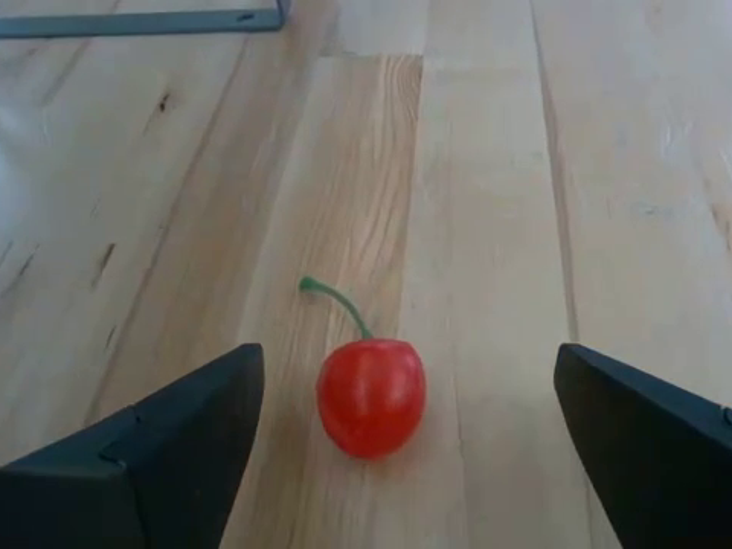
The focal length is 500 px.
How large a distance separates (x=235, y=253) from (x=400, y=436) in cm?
7.7

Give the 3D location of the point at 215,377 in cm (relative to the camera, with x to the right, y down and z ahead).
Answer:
(-2.6, 1.8, 8.5)

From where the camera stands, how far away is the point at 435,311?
13.3 centimetres

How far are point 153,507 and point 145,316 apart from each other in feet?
0.295

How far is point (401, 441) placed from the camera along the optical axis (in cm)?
10.8

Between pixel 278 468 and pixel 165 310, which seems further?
pixel 165 310

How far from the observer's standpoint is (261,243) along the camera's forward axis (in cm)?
15.3

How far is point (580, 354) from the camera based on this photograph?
0.324ft

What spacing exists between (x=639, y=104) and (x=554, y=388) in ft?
0.380

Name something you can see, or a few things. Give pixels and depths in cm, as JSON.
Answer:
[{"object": "small red cherry", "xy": [371, 395], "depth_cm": 10.5}]

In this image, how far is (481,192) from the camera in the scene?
0.154 m

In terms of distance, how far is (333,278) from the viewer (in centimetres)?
14.3

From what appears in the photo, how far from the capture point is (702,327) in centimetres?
12.2

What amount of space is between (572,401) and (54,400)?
129 millimetres

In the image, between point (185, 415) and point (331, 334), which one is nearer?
point (185, 415)

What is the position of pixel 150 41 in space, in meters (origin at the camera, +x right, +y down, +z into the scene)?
(-0.098, -0.106, 0.226)

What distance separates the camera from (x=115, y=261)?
0.508 feet

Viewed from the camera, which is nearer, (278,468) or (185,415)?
(185,415)
